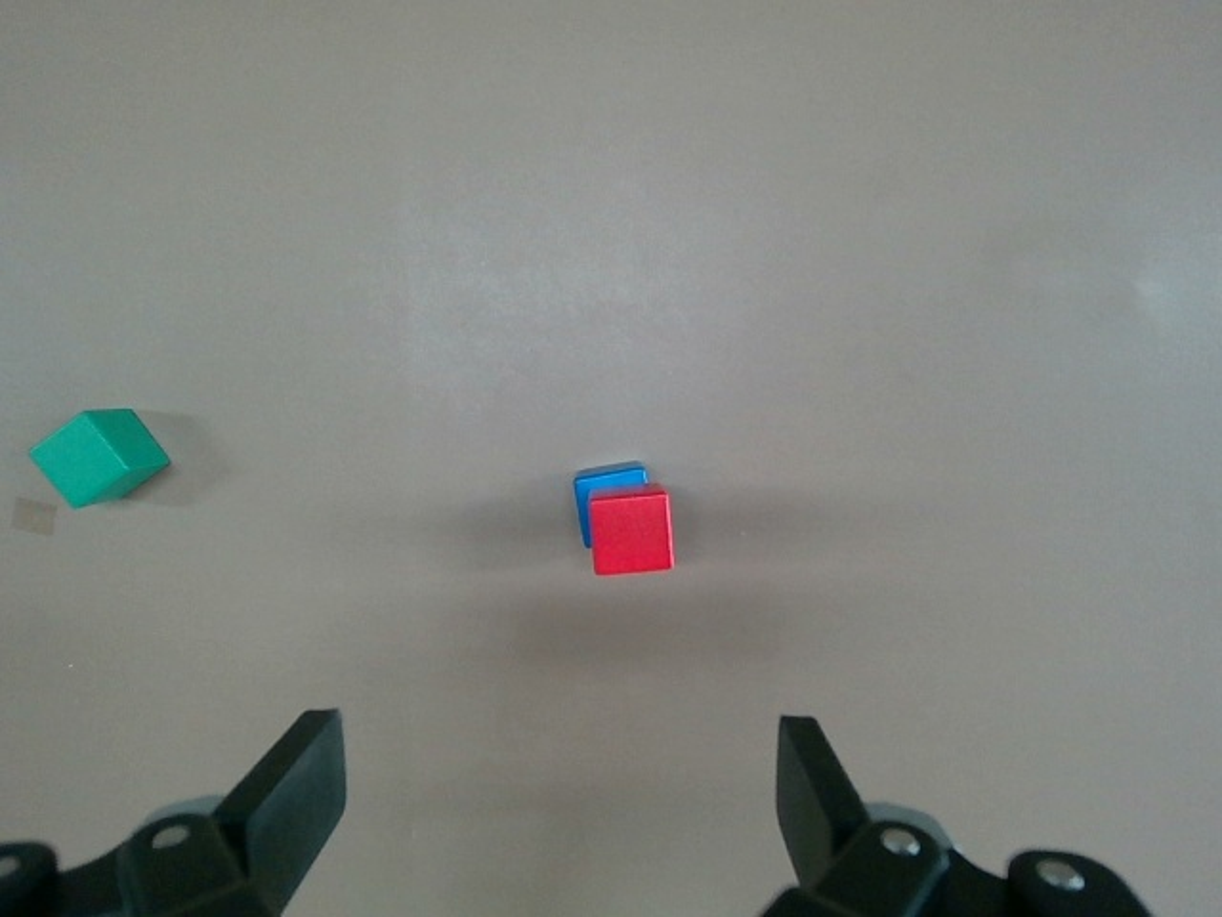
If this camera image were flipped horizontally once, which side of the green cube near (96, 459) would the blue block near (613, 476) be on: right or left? left
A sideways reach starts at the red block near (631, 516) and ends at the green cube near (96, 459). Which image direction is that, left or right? left
